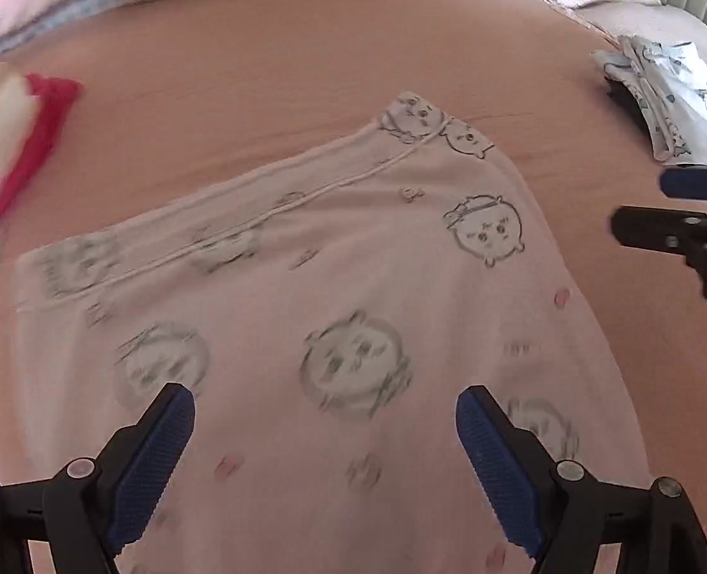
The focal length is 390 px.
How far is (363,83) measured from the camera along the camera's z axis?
0.290 meters

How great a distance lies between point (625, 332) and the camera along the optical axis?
17.3 centimetres

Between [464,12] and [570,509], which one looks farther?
[464,12]

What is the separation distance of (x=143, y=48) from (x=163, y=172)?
10.98 inches

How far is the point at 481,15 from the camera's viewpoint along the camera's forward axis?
0.419 m

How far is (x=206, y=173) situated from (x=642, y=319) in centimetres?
27.6

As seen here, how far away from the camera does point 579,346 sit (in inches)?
6.49

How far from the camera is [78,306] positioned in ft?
0.544

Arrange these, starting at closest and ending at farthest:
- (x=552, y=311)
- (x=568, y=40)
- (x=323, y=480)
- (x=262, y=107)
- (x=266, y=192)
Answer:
(x=323, y=480) → (x=552, y=311) → (x=266, y=192) → (x=262, y=107) → (x=568, y=40)

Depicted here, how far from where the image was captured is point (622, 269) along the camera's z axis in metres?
0.196

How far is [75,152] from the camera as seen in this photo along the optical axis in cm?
25.0

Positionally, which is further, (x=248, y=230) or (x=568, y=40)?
(x=568, y=40)

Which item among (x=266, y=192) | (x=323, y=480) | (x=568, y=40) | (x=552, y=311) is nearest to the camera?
(x=323, y=480)

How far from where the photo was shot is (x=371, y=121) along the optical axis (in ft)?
0.785

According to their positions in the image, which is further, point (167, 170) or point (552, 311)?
point (167, 170)

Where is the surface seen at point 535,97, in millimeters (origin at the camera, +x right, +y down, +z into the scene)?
(167, -169, 298)

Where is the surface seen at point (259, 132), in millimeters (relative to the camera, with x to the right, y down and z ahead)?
(-64, -108, 252)

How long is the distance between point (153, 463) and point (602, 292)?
218 millimetres

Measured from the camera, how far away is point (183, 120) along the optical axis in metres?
0.264

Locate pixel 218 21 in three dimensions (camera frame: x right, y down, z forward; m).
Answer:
(-0.164, -0.335, 0.390)

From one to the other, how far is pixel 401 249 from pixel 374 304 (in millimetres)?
34

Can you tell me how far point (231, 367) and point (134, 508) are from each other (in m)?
0.094

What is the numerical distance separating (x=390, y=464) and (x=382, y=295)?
0.245ft
